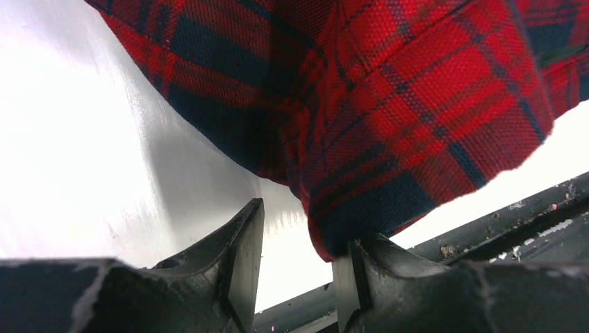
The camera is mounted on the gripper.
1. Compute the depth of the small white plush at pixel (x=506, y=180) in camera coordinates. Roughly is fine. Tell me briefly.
I can't see the small white plush here.
